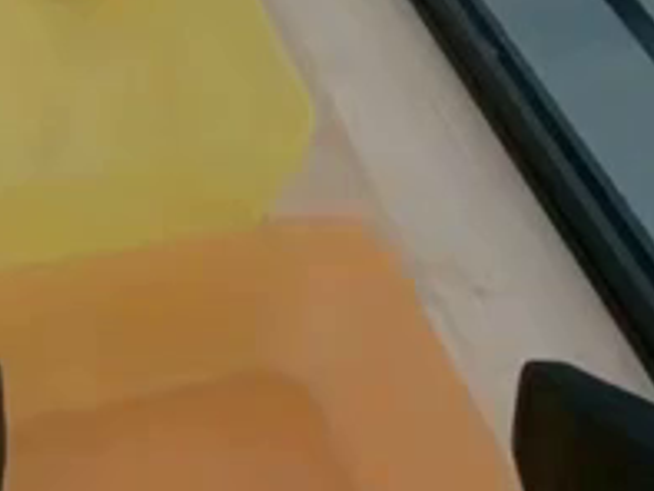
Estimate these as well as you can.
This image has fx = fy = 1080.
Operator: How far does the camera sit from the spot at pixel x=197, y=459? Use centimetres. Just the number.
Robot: 33.5
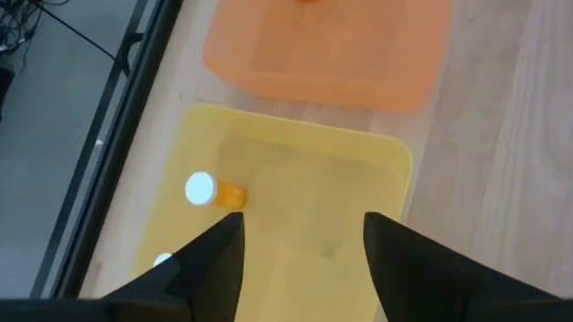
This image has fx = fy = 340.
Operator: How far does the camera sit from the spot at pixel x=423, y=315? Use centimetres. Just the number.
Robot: 7.2
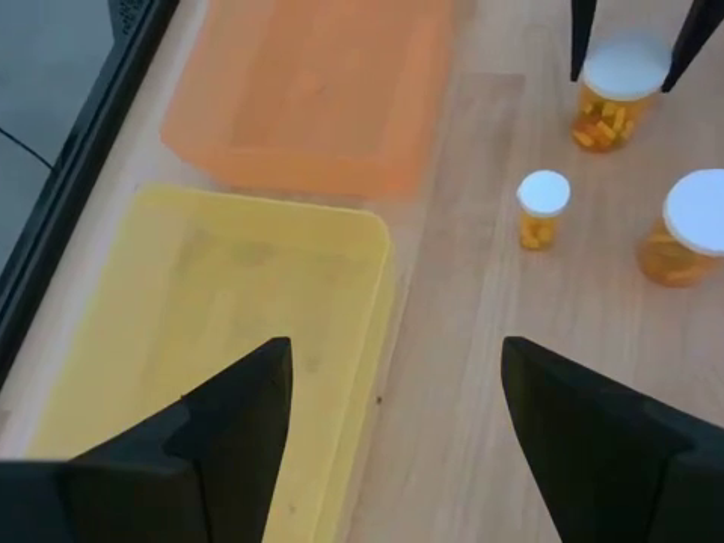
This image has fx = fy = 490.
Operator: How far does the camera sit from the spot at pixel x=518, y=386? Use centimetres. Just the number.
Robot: 9.8
